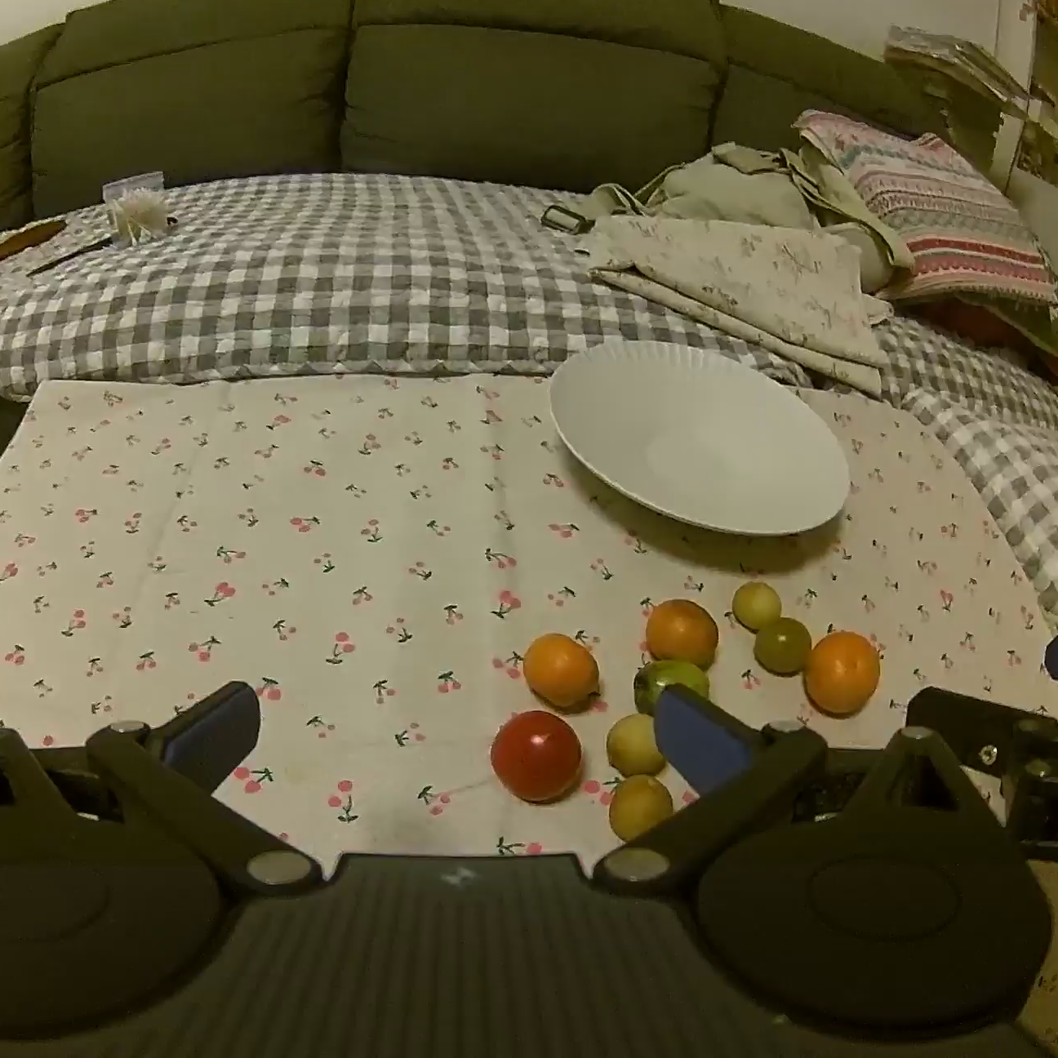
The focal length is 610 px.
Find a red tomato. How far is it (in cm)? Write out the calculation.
Position in the image: (535, 754)
Endpoints: (506, 790), (570, 726)
Apparent size = sqrt((570 - 506)^2 + (790 - 726)^2) = 91 px
Real size ≈ 3.6 cm
Distance from the camera = focal length * real size / apparent size = 610 * 3.6 / 91 = 24.1 cm
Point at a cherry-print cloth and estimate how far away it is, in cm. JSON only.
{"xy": [221, 520], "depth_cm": 34.8}
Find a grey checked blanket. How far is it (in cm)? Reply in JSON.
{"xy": [303, 275], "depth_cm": 45.4}
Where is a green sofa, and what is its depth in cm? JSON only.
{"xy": [384, 87], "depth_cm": 72.9}
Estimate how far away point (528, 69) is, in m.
0.698
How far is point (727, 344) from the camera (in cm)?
46.9
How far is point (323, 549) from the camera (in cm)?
33.6
